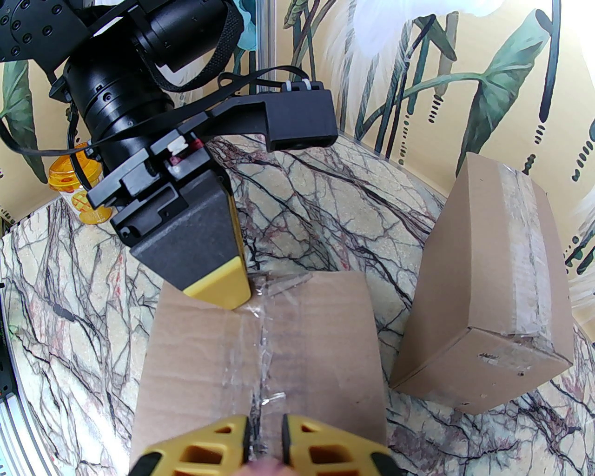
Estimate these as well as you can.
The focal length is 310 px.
Query: Distance from the surface at <101, 265> to the surface at <318, 459> in inches? Format: JSON
Result: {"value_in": 16}
Query: Distance from the surface at <215, 271> to the surface at <193, 134> in inches? Format: JSON
Result: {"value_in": 3}
Query: Distance from the surface at <125, 176> to the surface at <450, 65> in inches? Format: JSON
Result: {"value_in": 19}
Query: So how far away from us is the surface at <125, 176> in this picture in inches? Format: JSON
Result: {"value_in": 5}
Query: At what distance from the camera does the surface at <215, 271> appear in inches? Format: JSON
Result: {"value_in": 6}
Query: The surface at <450, 65> and the surface at <318, 459>: which is further from the camera? Format: JSON
Result: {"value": "surface at <450, 65>"}
Query: Estimate depth: the surface at <101, 265>. Report lengths in inches. Format: JSON
Result: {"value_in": 16}
Query: What depth does the camera see the surface at <193, 134> at in inches? Format: JSON
Result: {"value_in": 6}
